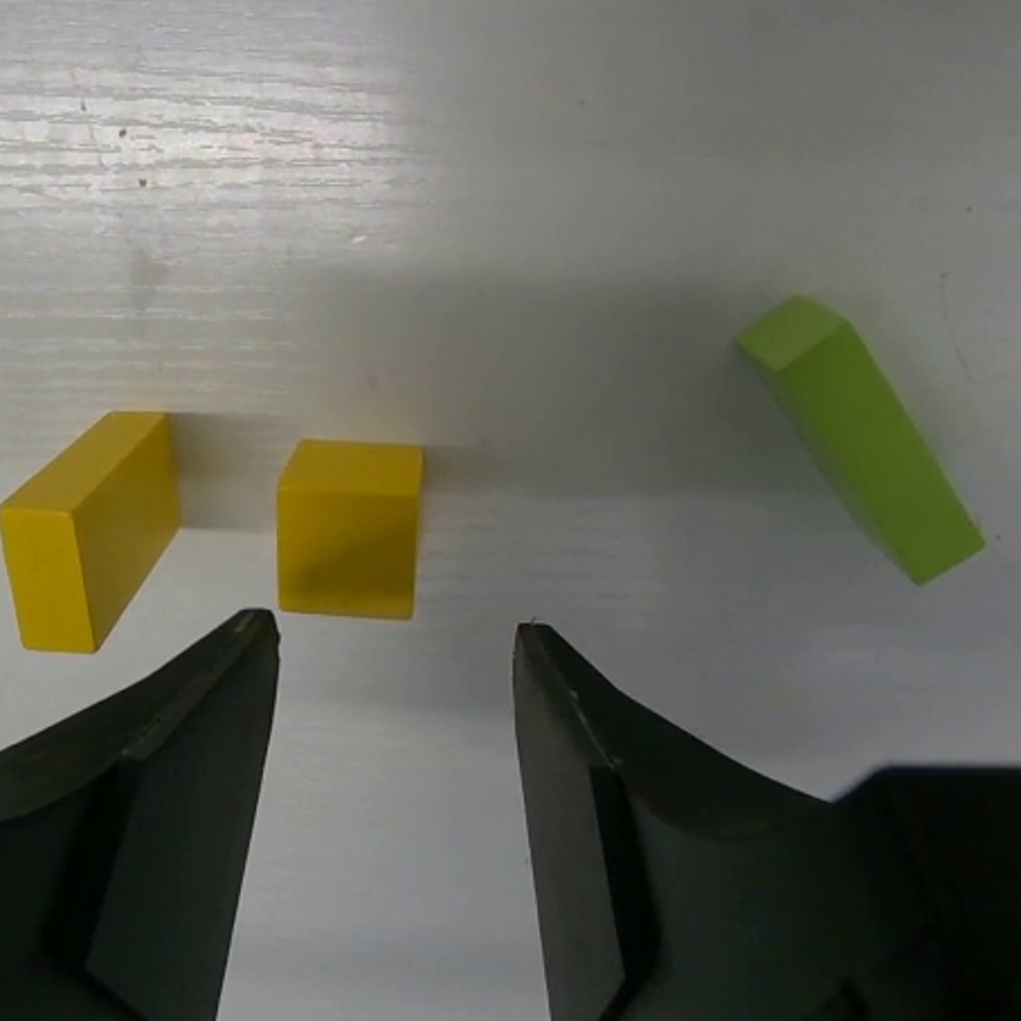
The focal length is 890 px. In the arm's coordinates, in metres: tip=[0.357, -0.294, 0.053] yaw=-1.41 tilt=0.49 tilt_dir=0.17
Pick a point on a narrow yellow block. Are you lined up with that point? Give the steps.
Narrow yellow block: pixel (88, 527)
Spot straight below the gripper: (392, 603)
Error right in the picture ≈ -0.045 m
Error up in the picture ≈ 0.022 m
Picture right, in the arm's axes = (cos(yaw), sin(yaw)) = (cos(-1.41), sin(-1.41)) = (0.160, -0.987)
Picture up, in the arm's axes = (-sin(yaw), cos(yaw)) = (0.987, 0.160)
Move = error right × picture right + error up × picture up = -0.045 × (0.160, -0.987) + 0.022 × (0.987, 0.160) = (0.015, 0.048) m
Target = tip + move = (0.357, -0.294) + (0.015, 0.048) = (0.372, -0.246) m
Distance to move = √(0.015² + 0.048²) = 0.050 m
Lined up (within 0.02 m)? 0.050 ≥ 0.02, so no
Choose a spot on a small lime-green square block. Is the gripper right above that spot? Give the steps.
Small lime-green square block: pixel (808, 349)
Spot straight below the gripper: (392, 603)
Error right in the picture ≈ 0.066 m
Error up in the picture ≈ 0.047 m
Picture right, in the arm's axes = (cos(yaw), sin(yaw)) = (cos(-1.41), sin(-1.41)) = (0.160, -0.987)
Picture up, in the arm's axes = (-sin(yaw), cos(yaw)) = (0.987, 0.160)
Move = error right × picture right + error up × picture up = 0.066 × (0.160, -0.987) + 0.047 × (0.987, 0.160) = (0.057, -0.058) m
Target = tip + move = (0.357, -0.294) + (0.057, -0.058) = (0.414, -0.352) m
Distance to move = √(0.057² + (-0.058)²) = 0.081 m
Lined up (within 0.02 m)? 0.081 ≥ 0.02, so no
